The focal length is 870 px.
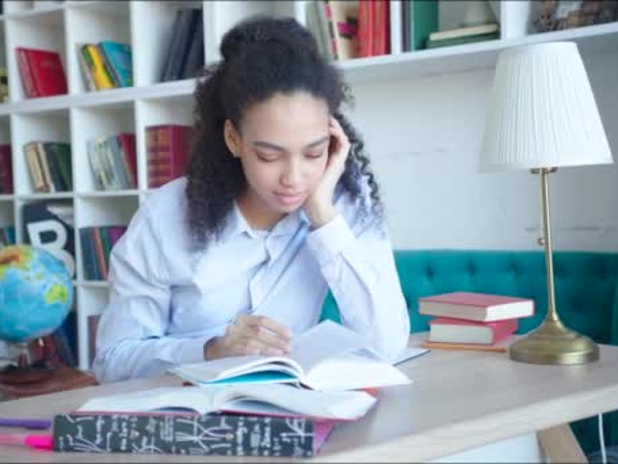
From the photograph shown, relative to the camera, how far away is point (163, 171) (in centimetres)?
348

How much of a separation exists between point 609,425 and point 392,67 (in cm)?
132

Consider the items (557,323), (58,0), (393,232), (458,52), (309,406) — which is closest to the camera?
(309,406)

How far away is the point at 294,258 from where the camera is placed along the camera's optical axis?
182cm

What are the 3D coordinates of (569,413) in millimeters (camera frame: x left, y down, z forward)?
(-372, 258, 1246)

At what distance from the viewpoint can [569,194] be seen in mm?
2857

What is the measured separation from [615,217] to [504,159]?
1.39m

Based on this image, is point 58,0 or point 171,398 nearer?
point 171,398

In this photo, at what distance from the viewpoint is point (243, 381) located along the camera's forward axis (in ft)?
3.95

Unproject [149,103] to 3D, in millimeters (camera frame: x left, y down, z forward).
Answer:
(640, -515, 3514)

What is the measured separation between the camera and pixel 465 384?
137cm

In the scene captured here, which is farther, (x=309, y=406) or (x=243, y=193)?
(x=243, y=193)

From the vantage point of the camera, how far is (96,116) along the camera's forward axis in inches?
151

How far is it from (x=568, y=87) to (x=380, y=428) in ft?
2.46

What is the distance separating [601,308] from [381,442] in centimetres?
180

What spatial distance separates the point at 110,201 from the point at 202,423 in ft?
9.83

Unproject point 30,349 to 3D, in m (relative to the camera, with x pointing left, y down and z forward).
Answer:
(1.24, 0.52, 3.89)

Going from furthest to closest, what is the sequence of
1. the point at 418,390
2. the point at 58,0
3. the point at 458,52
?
1. the point at 58,0
2. the point at 458,52
3. the point at 418,390

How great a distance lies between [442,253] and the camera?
9.86ft

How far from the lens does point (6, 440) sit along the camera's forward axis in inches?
43.8

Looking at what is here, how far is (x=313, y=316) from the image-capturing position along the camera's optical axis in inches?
73.7

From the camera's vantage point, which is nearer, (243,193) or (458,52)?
(243,193)

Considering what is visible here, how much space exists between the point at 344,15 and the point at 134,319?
1693 millimetres
